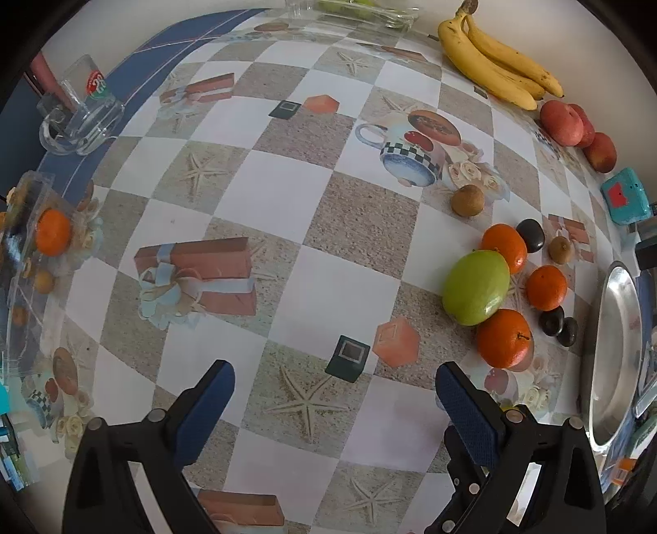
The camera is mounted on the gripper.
Prompt: what is distance of point (437, 418) to the camera
a: 6.7 centimeters
b: 1.5 centimeters
c: 14.2 centimeters
d: 3.1 centimeters
Response: c

Prompt: How far is it from point (386, 358) over to point (246, 445)?
a: 10.5 centimeters
b: 7.0 centimeters
Response: a

Prompt: How far from the camera would you say point (417, 423) is?
a: 7.7 centimeters
b: 14.1 centimeters
c: 4.2 centimeters
d: 25.6 centimeters
Response: b

Prompt: Point (348, 391) — depth?
a: 25.6 centimeters
b: 14.2 centimeters
Response: b

Prompt: Report the point-to-point distance between point (353, 132) and point (437, 418).
a: 10.4 centimeters
b: 15.1 centimeters
c: 22.0 centimeters
Response: c

Prompt: Determine the distance from point (417, 423) to point (348, 391).
a: 5.2 centimeters
b: 3.5 centimeters
Response: a

Prompt: Point (386, 358) or point (353, 132), which one's closer?
a: point (386, 358)
b: point (353, 132)
Response: a

